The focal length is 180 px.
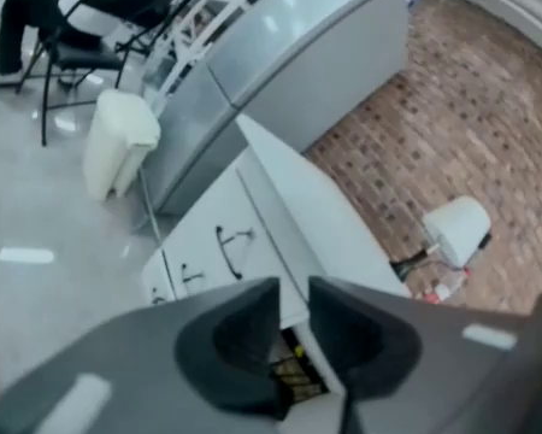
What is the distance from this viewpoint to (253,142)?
26.8cm

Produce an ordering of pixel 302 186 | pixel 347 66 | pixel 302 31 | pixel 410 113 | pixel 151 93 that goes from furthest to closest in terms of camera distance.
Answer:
pixel 151 93 → pixel 410 113 → pixel 347 66 → pixel 302 31 → pixel 302 186

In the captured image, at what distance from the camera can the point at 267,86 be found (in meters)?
0.500

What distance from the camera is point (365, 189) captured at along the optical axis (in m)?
0.804

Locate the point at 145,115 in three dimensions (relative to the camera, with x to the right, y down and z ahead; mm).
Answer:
(-501, -371, 571)

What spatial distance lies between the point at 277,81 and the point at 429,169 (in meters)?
0.764

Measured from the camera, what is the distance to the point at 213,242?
380 millimetres

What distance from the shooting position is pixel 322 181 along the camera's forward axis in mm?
523

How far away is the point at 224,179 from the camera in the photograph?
14.67 inches

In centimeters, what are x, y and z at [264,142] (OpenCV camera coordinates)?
(-1.4, -13.2, 30.7)

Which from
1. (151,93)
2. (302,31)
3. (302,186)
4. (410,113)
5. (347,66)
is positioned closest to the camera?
(302,186)

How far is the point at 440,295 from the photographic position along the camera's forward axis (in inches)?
17.94

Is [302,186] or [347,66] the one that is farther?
[347,66]

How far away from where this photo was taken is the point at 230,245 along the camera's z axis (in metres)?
0.345

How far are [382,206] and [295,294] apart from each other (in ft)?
2.325

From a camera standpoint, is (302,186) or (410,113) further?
(410,113)

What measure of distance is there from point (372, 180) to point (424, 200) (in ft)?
0.864

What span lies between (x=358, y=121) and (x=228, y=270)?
94.2 cm

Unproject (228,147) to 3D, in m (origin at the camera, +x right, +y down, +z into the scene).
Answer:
(-0.172, -0.267, 0.673)

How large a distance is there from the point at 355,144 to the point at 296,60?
0.543 m

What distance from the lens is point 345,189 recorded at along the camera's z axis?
862mm

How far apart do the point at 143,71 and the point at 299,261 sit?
1671 millimetres

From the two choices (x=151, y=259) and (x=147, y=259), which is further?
(x=147, y=259)
